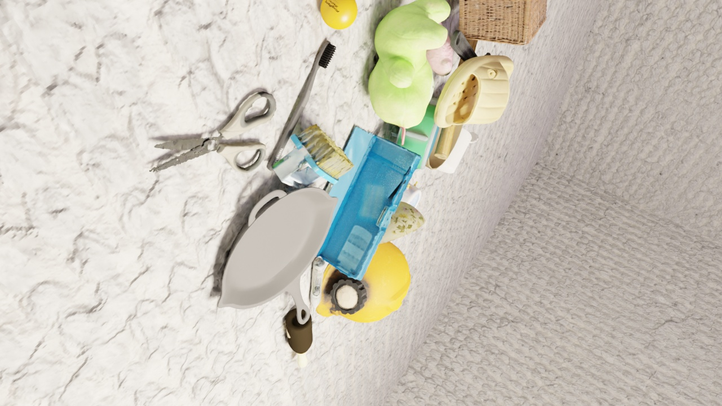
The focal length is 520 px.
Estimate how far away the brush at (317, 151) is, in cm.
67.1
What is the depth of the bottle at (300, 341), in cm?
96.1
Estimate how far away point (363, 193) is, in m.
0.773
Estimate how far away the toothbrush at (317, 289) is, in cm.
94.6
